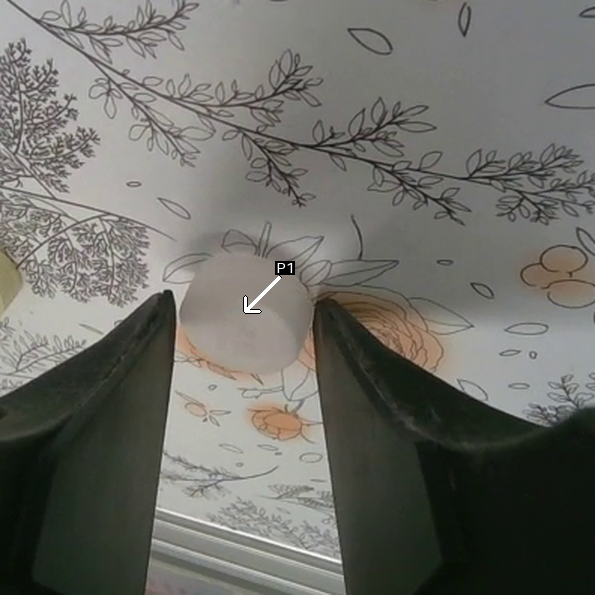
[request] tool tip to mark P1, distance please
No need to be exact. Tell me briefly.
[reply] Looks like 11 mm.
